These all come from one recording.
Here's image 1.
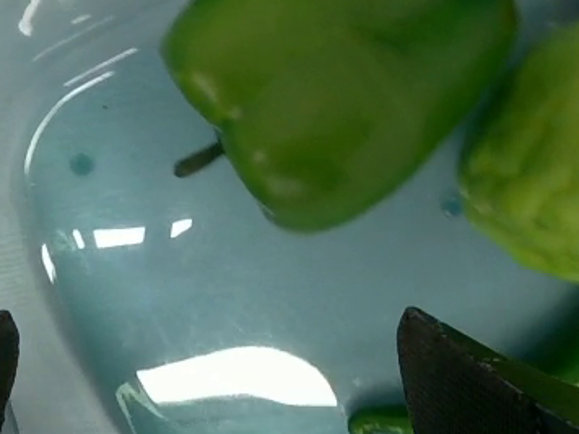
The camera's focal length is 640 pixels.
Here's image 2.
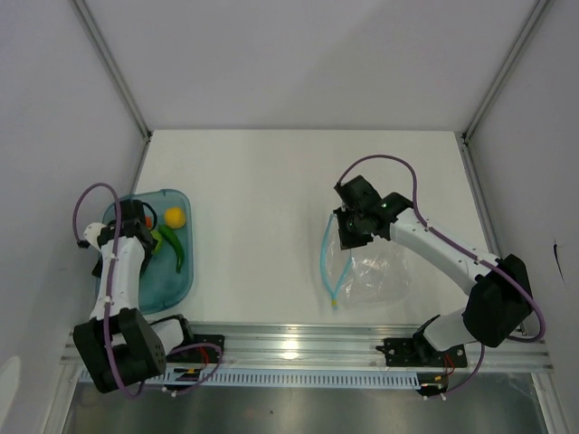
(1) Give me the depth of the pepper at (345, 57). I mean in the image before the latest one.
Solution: 15.8 centimetres
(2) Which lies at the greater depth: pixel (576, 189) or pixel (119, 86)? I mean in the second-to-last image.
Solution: pixel (119, 86)
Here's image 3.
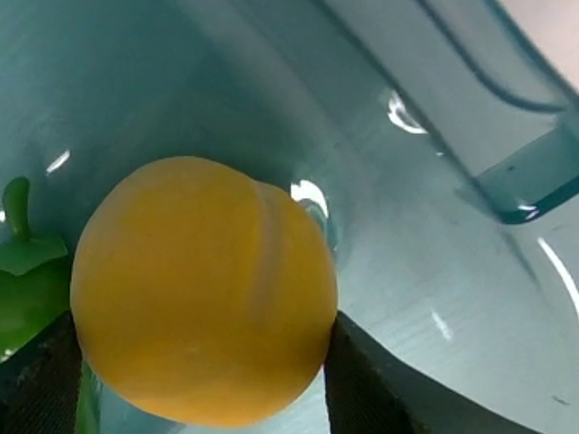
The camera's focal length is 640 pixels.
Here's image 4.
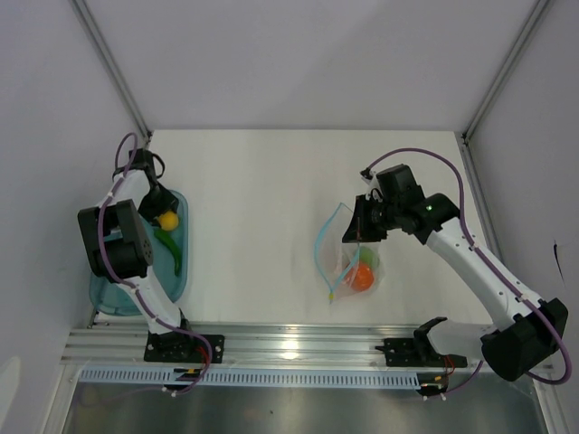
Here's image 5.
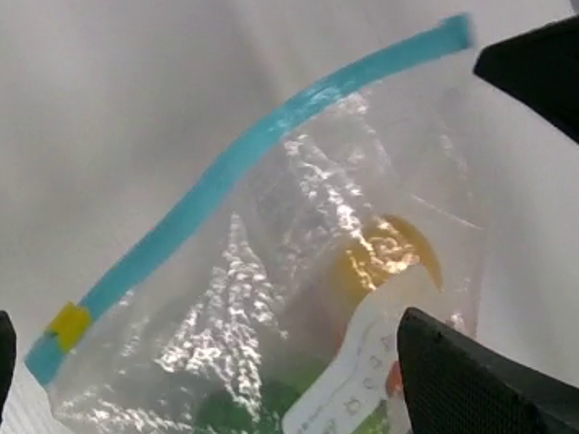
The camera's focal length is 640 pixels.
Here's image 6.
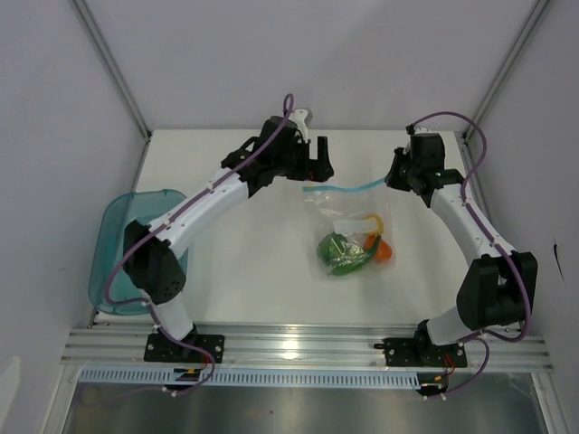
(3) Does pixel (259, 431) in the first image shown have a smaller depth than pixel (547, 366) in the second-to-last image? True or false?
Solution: true
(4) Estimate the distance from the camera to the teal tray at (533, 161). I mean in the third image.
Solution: 18.3 centimetres
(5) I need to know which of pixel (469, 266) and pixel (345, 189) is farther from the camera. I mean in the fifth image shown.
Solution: pixel (469, 266)
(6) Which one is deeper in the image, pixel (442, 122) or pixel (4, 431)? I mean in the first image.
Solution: pixel (4, 431)
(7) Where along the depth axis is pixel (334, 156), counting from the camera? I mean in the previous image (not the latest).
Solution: 44.6 centimetres
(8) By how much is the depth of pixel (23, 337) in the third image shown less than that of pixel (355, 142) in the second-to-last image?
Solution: 31.5 centimetres
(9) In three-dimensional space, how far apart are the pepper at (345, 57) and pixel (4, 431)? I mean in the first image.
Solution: 20.0 centimetres
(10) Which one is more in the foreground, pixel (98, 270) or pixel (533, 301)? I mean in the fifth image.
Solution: pixel (98, 270)
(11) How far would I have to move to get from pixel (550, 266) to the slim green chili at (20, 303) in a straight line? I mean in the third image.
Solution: 15.3 centimetres
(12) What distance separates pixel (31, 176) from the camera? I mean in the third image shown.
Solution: 16.1 centimetres
